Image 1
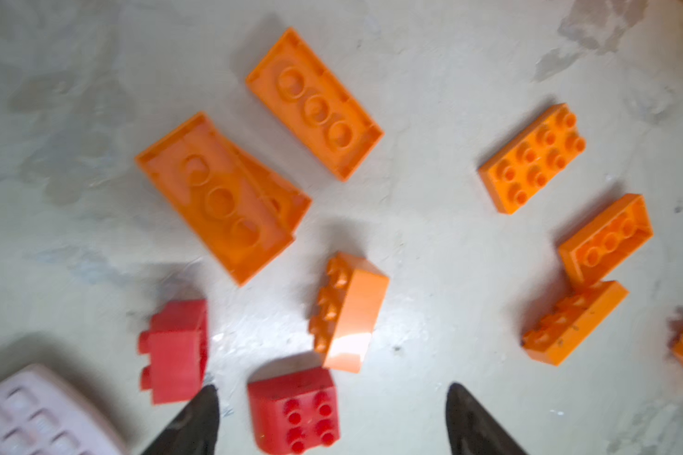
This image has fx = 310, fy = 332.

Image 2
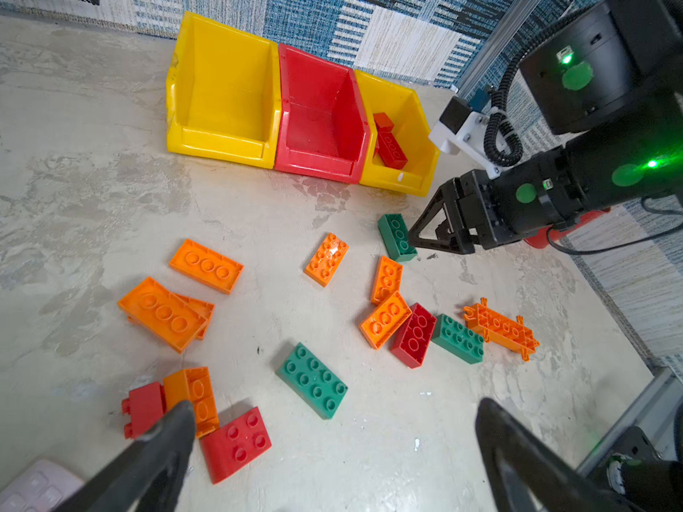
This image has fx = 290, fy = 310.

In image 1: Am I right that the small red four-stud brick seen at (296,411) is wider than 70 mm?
Nope
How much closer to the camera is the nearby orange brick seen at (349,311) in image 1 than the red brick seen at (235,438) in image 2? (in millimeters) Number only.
76
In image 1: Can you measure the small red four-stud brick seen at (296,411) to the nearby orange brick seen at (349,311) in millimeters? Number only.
58
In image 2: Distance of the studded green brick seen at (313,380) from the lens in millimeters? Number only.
270
